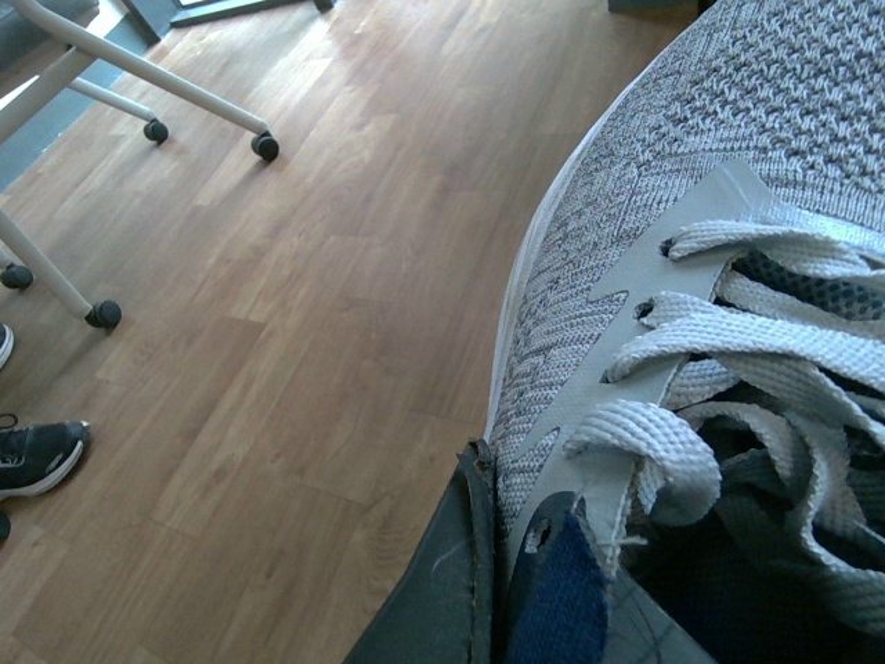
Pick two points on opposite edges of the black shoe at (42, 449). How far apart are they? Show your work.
Real size: about 10.9 cm
Opposite edges: (40, 423), (47, 491)
Size in the image = sqrt((47 - 40)^2 + (491 - 423)^2) = 68 px
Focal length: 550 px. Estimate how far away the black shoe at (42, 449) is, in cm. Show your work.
Distance = focal length * real size / size in the image = 550 * 10.9 / 68 = 88.2 cm
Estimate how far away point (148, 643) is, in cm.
66.5
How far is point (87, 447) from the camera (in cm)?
90.5
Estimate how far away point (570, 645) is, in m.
0.06
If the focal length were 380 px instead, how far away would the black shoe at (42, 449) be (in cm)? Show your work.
Distance = focal length * real size / size in the image = 380 * 10.9 / 68 = 60.9 cm
